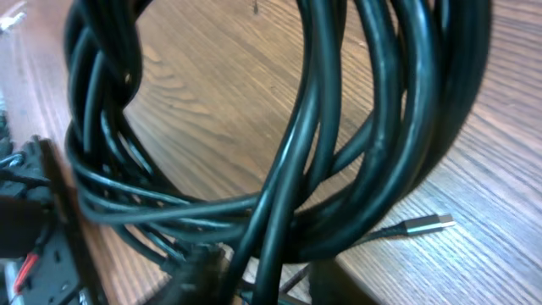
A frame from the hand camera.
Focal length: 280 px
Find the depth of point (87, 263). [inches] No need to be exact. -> 11 inches
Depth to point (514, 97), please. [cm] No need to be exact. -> 21 centimeters
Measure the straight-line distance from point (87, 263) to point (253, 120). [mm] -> 234 millimeters
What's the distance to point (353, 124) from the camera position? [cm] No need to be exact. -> 25 centimeters
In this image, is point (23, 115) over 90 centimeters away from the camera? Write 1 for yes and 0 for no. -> 0
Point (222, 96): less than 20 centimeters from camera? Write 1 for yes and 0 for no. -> 0
